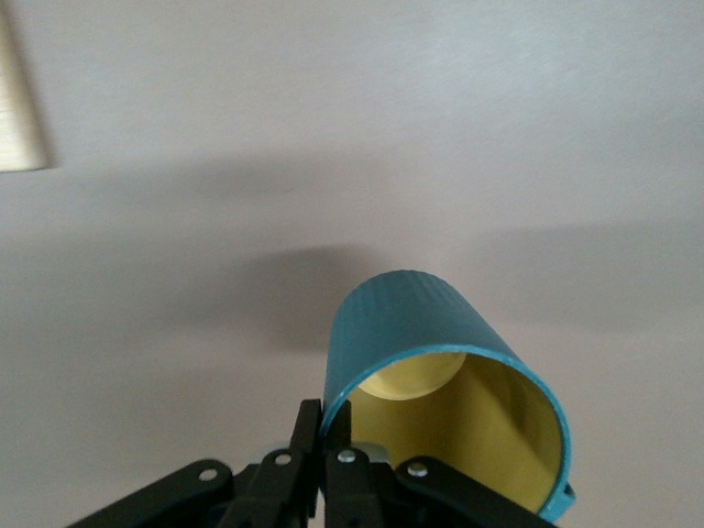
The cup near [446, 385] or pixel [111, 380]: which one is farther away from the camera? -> It would be pixel [111, 380].
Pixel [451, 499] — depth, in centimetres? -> It's 9.7 centimetres away.
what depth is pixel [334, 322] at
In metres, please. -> 0.206 metres or so.
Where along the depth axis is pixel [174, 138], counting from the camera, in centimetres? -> 31.3 centimetres from the camera.
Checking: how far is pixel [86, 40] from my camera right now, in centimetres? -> Roughly 29.3 centimetres from the viewpoint.
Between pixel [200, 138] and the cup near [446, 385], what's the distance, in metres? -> The distance is about 0.242 metres.
